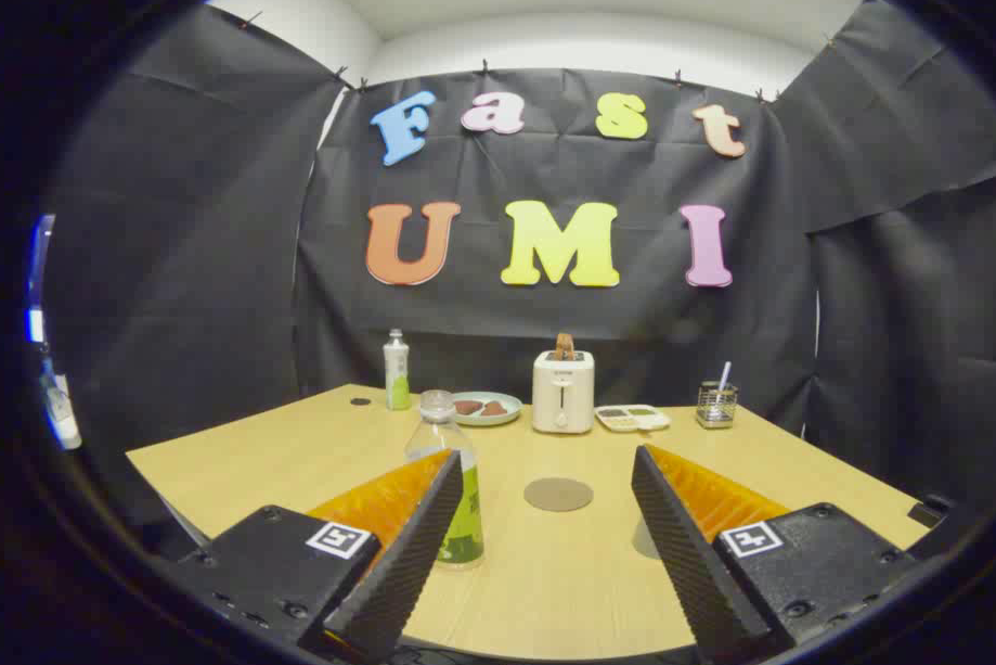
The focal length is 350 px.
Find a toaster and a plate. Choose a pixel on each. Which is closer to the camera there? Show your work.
Toaster: at (564, 391), depth: about 67.0 cm
Plate: at (486, 408), depth: about 77.0 cm
Compare the depths: 67.0 < 77.0
Answer: toaster
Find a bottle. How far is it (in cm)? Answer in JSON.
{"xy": [467, 523], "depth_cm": 22.8}
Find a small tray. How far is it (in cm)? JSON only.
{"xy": [633, 418], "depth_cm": 72.1}
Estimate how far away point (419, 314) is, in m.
0.962
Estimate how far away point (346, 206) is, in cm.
92.7
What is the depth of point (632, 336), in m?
0.996
